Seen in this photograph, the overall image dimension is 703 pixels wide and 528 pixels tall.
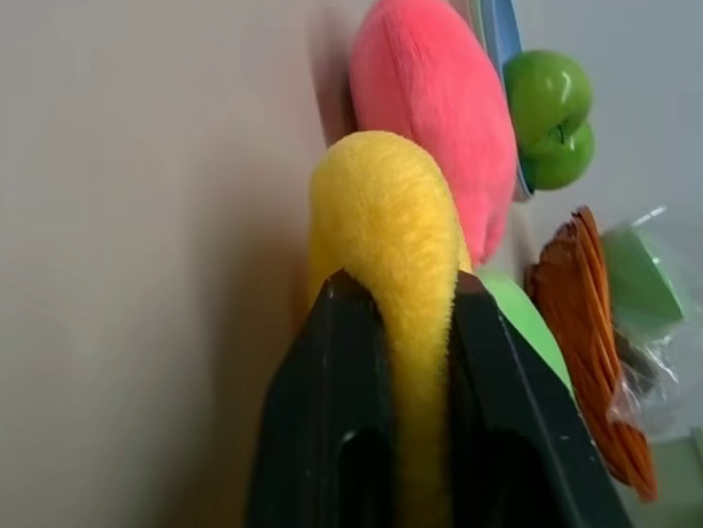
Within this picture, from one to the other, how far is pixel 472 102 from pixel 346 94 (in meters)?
0.045

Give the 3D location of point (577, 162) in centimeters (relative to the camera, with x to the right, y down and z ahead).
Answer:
(18.2, -8.2, 42.3)

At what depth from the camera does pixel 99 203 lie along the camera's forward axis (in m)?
0.078

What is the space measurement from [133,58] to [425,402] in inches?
3.01

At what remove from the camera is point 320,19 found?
0.176 meters

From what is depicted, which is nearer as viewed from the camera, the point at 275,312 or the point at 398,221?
the point at 398,221

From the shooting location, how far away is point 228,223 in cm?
10.2

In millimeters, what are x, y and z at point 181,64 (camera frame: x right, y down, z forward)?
(-34, -40, 103)

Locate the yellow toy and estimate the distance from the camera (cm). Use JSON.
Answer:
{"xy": [388, 215], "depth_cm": 7.8}

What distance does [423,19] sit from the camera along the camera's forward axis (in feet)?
0.534

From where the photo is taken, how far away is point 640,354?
421 mm

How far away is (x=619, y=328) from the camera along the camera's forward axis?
0.439 metres

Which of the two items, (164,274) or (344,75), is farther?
(344,75)

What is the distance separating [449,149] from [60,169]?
11.3 centimetres

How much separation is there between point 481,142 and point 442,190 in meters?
0.089

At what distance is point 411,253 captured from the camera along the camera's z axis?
7.4cm

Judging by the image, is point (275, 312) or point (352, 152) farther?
point (275, 312)

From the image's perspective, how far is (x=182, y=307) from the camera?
87 mm
